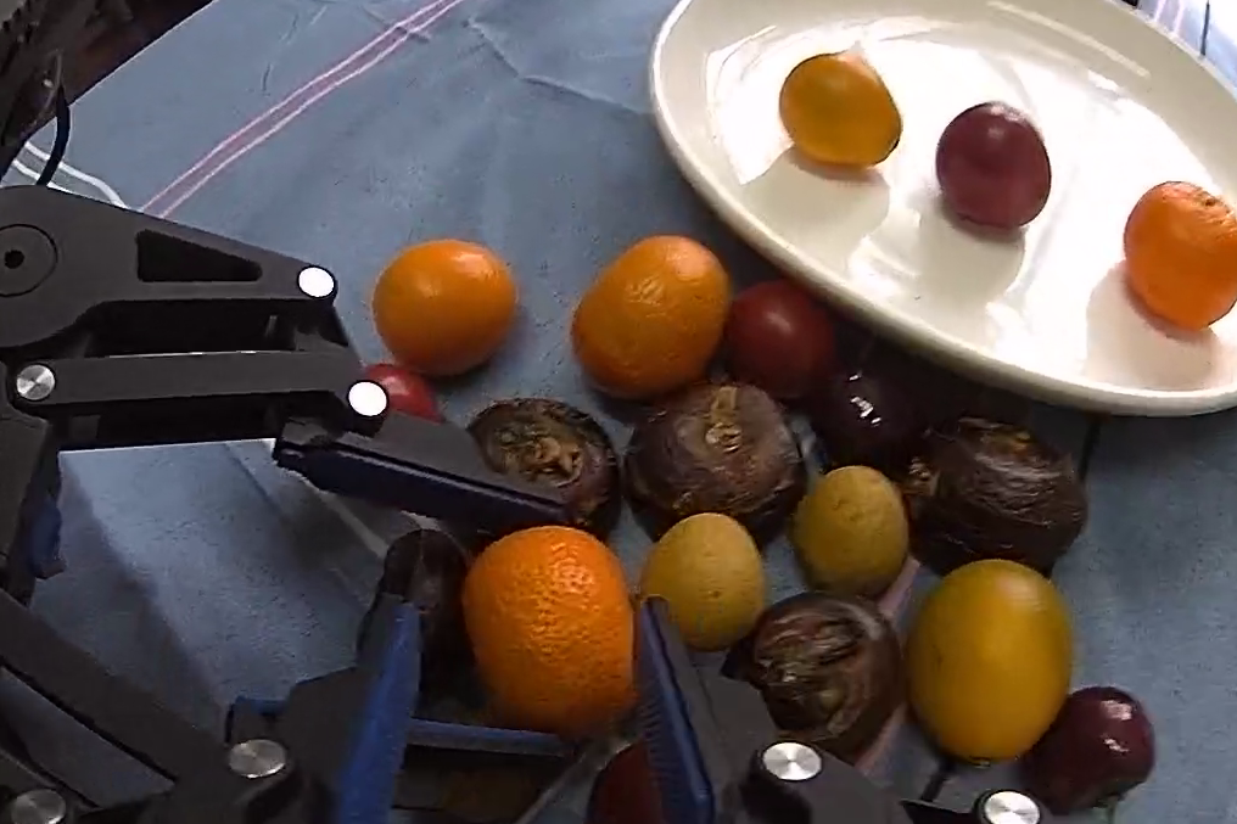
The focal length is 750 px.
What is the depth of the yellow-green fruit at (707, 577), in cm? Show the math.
True size ≈ 2.6 cm
Opposite edges: (664, 534), (754, 624)
Size in pixels = √((754 - 664)² + (624 - 534)²) = 127 px
Depth = focal length × true size / size in pixels = 750 × 2.6 / 127 = 15.4 cm
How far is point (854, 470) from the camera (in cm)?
15.4
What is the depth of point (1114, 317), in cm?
17.5
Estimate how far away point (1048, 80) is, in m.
0.234
